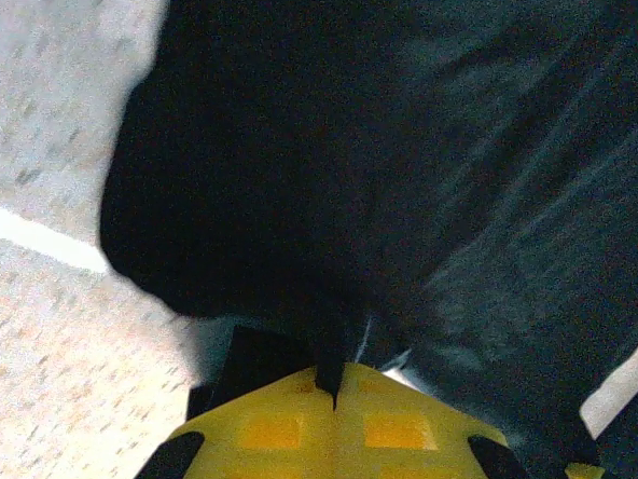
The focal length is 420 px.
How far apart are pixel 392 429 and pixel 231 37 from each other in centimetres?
12.6

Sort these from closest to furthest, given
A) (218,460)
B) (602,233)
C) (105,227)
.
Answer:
(218,460) → (105,227) → (602,233)

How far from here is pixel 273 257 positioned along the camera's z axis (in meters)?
0.19

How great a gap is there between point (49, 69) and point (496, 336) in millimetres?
319

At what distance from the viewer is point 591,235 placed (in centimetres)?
31.8

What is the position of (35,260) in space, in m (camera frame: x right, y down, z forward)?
(-0.095, 0.007, 0.141)

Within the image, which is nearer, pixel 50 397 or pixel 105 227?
pixel 105 227

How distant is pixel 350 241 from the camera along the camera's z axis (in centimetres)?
20.5

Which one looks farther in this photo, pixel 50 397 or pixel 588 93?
pixel 588 93

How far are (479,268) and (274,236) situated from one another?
0.15 meters

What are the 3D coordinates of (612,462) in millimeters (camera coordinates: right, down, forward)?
(508, 385, 711)

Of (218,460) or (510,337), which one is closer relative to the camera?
(218,460)

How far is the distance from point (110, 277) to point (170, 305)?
28 mm

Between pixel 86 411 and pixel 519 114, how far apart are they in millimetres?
253

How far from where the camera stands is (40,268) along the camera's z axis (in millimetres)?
143

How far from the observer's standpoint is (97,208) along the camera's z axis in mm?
142

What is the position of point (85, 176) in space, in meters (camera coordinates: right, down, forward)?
(-0.075, -0.020, 0.136)

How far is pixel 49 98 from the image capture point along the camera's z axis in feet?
0.40

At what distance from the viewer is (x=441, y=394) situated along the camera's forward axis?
32.1cm

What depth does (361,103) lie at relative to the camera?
0.17m

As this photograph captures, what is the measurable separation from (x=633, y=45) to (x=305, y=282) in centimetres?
23.4

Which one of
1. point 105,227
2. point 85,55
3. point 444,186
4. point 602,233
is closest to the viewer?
point 85,55

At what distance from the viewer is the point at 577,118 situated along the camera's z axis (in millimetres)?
243
